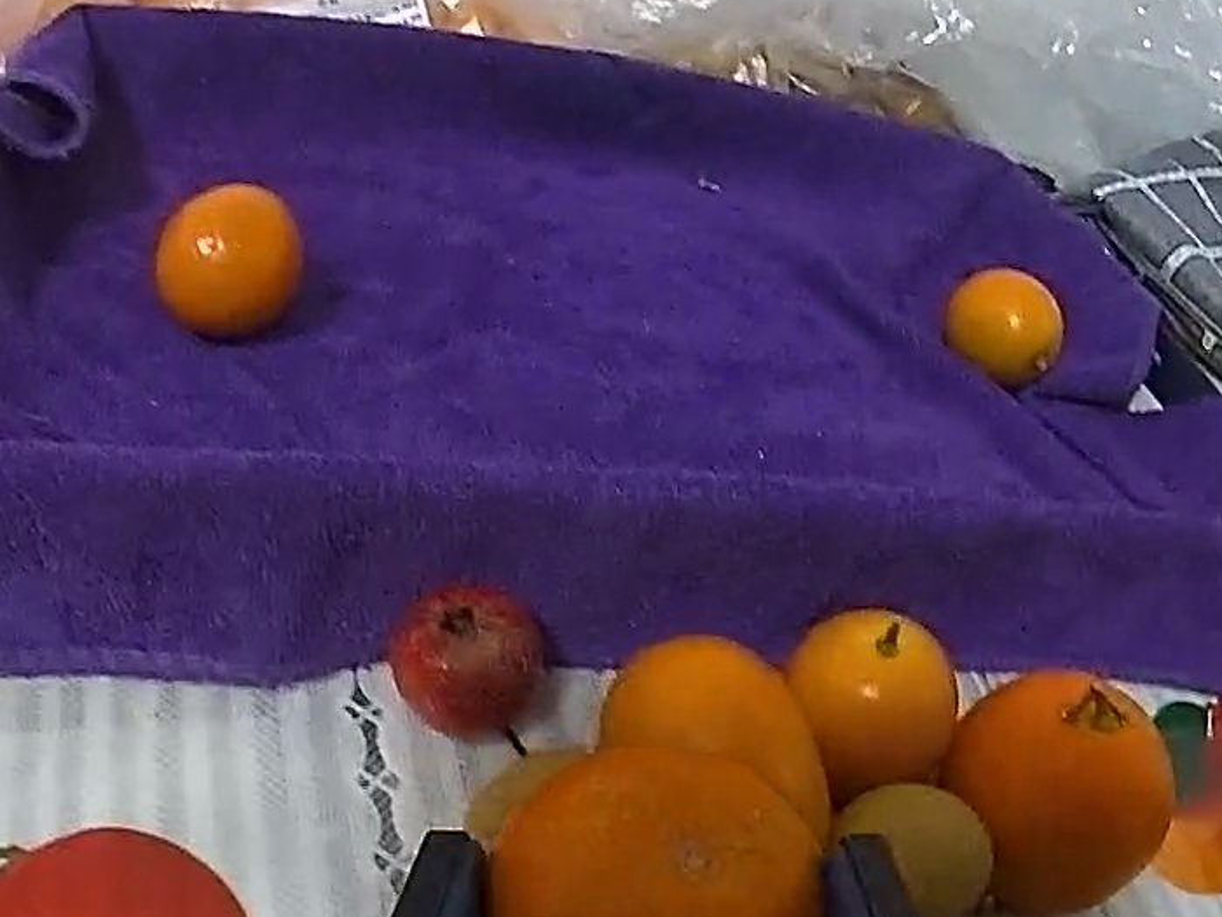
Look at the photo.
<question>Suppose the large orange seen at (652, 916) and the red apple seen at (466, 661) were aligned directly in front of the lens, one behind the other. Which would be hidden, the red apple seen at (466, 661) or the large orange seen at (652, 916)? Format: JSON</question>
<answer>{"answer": "the red apple"}</answer>
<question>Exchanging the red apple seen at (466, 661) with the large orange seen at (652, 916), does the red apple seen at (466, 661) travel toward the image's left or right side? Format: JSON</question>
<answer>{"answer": "right"}</answer>
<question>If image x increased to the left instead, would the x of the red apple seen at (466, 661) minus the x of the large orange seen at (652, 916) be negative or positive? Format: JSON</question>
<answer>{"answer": "positive"}</answer>
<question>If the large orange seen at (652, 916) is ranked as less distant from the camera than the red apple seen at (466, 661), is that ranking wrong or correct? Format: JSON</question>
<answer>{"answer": "correct"}</answer>
